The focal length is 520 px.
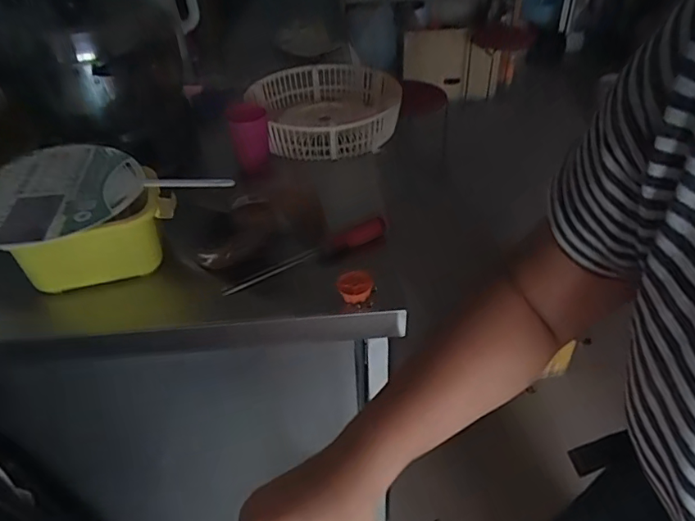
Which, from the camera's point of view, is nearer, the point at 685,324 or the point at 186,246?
the point at 685,324

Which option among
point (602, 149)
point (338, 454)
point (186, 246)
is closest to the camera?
point (602, 149)

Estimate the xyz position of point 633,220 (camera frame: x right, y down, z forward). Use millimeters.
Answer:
(156, -22, 281)

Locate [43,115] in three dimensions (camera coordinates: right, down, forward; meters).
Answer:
(-0.468, -0.222, 0.794)

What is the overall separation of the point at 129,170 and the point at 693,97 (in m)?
0.632

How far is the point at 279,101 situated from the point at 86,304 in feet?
2.002

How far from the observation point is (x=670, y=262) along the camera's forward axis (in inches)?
10.15

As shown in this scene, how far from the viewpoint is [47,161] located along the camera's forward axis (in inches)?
27.47

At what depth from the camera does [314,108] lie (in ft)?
3.364

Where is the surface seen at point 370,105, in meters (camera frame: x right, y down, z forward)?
(0.048, -0.319, 1.061)

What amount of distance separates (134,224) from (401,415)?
1.397 ft

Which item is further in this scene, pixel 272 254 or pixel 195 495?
pixel 195 495

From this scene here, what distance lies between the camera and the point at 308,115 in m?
1.007

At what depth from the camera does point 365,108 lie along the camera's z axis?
42.05 inches

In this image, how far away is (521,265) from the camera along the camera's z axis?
1.258 ft

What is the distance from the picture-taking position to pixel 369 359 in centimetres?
69.6

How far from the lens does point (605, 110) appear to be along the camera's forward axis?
0.299 metres

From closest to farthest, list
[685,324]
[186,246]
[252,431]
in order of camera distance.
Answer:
[685,324]
[186,246]
[252,431]

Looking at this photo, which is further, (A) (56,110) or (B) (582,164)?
(A) (56,110)

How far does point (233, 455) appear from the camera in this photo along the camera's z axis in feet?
3.218

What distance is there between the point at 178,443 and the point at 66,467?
17.2 cm

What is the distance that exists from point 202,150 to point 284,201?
0.261m

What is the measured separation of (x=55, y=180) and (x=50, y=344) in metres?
0.209
